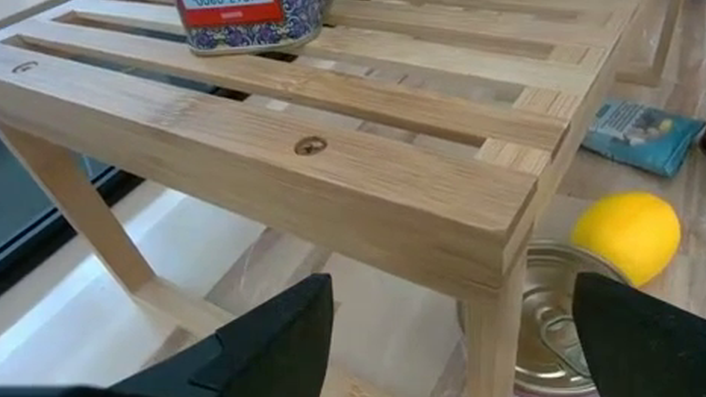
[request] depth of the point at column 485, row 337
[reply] Seen from the camera, the point at column 485, row 337 lies at a depth of 121 mm.
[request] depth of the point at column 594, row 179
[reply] Seen from the camera, the point at column 594, row 179 lies at a depth of 352 mm.
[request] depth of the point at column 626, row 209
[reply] Seen from the camera, the point at column 626, row 209 lies at a depth of 261 mm.
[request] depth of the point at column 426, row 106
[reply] Seen from the camera, the point at column 426, row 106 lies at a depth of 134 mm.
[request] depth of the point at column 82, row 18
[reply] Seen from the camera, the point at column 82, row 18 lies at a depth of 255 mm.
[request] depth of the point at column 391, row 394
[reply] Seen from the camera, the point at column 391, row 394 lies at a depth of 259 mm.
